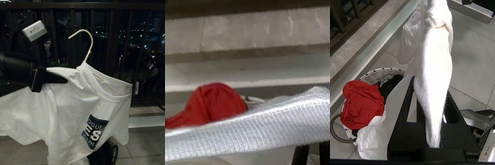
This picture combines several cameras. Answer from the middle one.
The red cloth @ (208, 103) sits 0.565 metres from the camera.
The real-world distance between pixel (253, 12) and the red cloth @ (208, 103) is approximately 0.285 metres.
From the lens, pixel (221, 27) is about 0.776 metres away.
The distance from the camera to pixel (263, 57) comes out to 0.755 metres.
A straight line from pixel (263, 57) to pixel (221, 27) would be 0.114 metres long.
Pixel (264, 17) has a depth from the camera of 0.754 metres.
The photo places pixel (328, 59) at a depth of 0.789 metres.
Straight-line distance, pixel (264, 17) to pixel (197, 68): 0.233 metres.
